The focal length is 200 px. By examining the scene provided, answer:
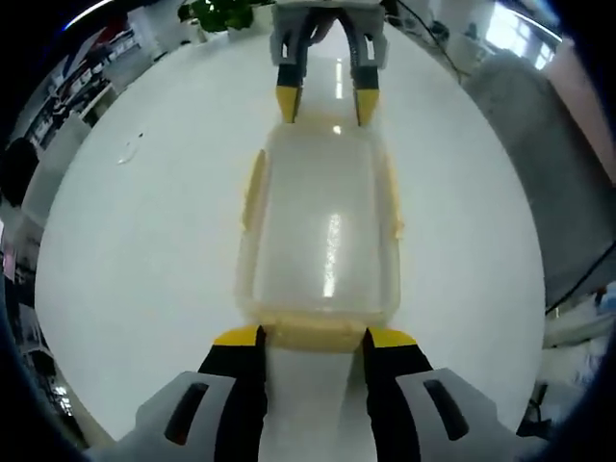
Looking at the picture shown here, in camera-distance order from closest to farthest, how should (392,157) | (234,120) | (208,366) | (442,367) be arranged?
(208,366) → (442,367) → (392,157) → (234,120)

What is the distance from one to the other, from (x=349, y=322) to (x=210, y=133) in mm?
236

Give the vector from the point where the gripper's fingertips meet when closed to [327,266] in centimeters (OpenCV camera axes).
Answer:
(1.2, -2.7, 1.2)

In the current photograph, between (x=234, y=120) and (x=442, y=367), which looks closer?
(x=442, y=367)

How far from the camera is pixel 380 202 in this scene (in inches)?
6.05

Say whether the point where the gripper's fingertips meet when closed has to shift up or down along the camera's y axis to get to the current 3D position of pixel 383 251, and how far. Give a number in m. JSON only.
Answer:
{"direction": "up", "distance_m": 0.036}

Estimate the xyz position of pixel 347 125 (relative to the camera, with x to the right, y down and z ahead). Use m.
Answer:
(0.035, -0.108, 0.189)

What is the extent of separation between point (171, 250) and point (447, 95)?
43.2 cm

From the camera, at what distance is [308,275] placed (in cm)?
13.4

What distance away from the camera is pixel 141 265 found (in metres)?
0.139

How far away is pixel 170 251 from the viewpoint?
14.4 centimetres

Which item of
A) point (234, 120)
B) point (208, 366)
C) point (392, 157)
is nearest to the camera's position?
point (208, 366)

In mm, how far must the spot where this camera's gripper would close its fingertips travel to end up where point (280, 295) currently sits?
22

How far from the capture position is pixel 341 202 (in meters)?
0.154

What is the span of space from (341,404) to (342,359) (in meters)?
0.036

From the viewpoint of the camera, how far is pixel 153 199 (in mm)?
166

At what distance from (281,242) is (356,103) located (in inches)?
5.63

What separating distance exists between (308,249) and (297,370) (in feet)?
0.274

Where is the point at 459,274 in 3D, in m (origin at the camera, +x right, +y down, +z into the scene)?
(0.116, 0.035, 0.129)

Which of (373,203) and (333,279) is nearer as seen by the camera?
(333,279)

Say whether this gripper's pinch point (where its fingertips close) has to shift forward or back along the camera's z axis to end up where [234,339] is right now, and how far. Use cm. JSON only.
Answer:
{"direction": "back", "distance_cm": 3.8}

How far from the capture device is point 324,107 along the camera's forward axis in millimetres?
203

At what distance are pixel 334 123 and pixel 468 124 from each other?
20.8 cm

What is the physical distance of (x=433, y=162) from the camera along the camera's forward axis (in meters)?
0.171

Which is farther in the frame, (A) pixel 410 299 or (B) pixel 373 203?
(B) pixel 373 203

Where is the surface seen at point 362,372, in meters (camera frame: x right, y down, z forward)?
(0.032, 0.093, 0.108)

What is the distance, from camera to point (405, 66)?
0.270m
